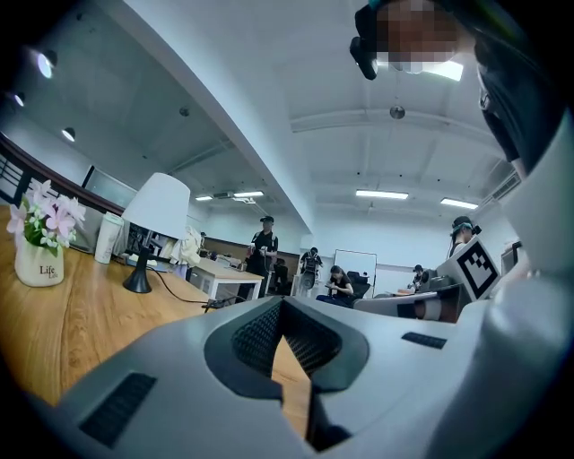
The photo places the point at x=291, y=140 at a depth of two hundred twenty-eight centimetres.
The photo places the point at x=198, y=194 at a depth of five hundred thirty-one centimetres.
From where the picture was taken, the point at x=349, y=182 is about three hundred thirty-eight centimetres away.
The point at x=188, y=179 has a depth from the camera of four hundred forty-six centimetres.
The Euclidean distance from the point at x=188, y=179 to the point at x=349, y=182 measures five hundred sixty-five centimetres.
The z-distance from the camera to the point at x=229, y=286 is three hundred forty-one centimetres.
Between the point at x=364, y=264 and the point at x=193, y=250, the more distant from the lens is the point at x=364, y=264.
